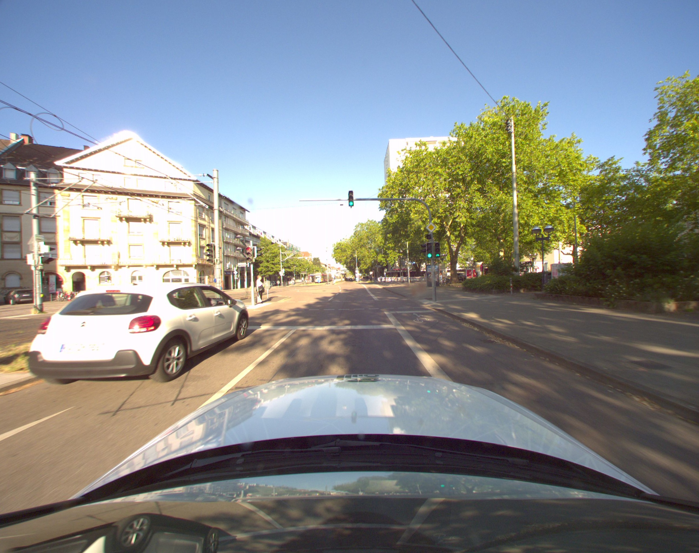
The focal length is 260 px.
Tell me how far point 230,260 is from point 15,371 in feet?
183

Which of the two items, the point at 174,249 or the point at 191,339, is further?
the point at 174,249

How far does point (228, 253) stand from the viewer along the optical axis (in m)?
53.9

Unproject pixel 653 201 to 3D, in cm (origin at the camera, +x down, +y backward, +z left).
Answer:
(-846, -3058, -3499)

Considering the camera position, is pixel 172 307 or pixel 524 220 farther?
pixel 524 220

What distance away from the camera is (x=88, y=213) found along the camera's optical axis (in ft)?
124

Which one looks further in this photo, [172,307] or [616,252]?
[616,252]

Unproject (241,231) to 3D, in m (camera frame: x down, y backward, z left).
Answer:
(-10.04, -60.56, 26.15)

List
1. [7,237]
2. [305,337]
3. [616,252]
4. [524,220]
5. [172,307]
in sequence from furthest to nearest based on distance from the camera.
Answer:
[7,237]
[524,220]
[616,252]
[305,337]
[172,307]

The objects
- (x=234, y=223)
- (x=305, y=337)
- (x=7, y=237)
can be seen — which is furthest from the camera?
(x=234, y=223)

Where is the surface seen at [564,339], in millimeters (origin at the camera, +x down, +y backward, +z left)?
(1310, -5435, -4357)

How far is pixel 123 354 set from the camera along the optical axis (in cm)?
350

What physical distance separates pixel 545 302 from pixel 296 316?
10.1 metres

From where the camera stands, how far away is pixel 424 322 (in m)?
8.49

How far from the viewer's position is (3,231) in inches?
1346

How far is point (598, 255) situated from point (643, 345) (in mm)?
5193

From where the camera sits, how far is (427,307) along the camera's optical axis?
1220 cm

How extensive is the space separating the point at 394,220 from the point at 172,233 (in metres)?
35.6

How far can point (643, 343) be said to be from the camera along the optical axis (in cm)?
482

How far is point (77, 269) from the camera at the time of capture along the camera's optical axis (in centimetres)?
3696

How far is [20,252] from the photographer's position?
1372 inches

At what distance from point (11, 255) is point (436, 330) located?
180 feet

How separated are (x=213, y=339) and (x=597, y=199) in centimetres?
5375
